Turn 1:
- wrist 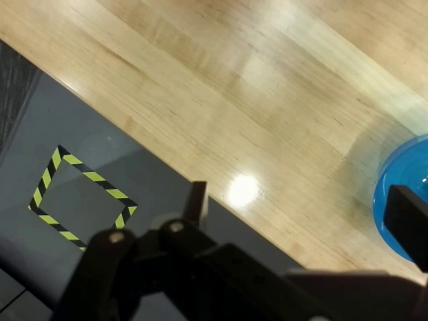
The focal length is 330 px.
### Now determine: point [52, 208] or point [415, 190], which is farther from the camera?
Point [52, 208]

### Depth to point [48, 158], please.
Approx. 1.758 m

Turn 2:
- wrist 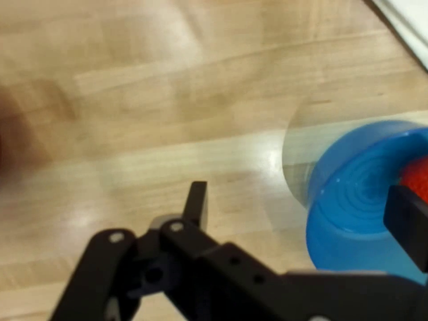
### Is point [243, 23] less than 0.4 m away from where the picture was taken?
Yep

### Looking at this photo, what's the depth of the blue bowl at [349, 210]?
Approx. 0.234 m

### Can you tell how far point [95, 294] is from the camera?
Approx. 0.084 m

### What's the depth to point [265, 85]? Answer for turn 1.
Approx. 0.306 m

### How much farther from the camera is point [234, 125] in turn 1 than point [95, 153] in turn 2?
0.102 m

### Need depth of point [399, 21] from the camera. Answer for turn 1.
Approx. 0.257 m

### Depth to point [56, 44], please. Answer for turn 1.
Approx. 0.357 m

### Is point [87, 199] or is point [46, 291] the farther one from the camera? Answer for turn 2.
Point [46, 291]

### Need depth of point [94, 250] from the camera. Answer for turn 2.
Approx. 0.101 m

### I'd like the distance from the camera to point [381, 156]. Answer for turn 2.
Approx. 0.213 m

